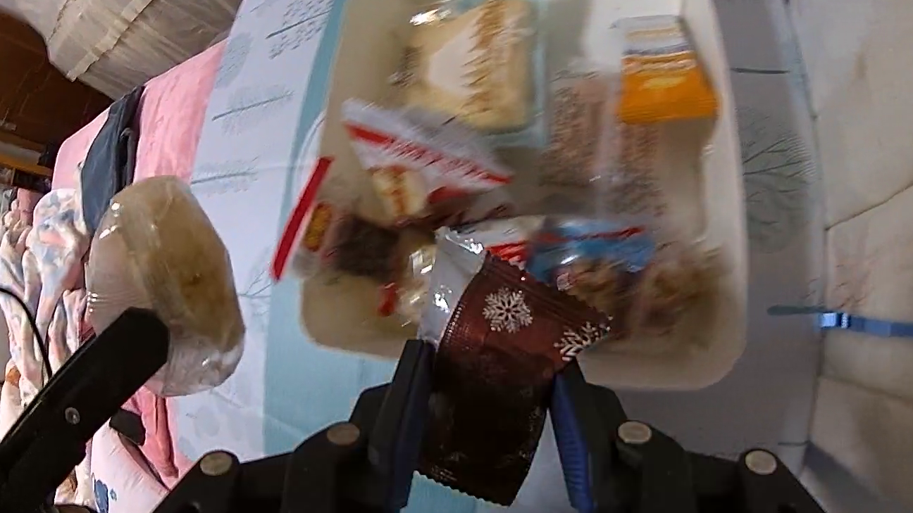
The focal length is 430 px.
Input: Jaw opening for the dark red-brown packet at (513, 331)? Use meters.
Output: Around 0.033 m.
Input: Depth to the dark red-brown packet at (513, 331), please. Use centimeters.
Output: Around 11.0 cm.
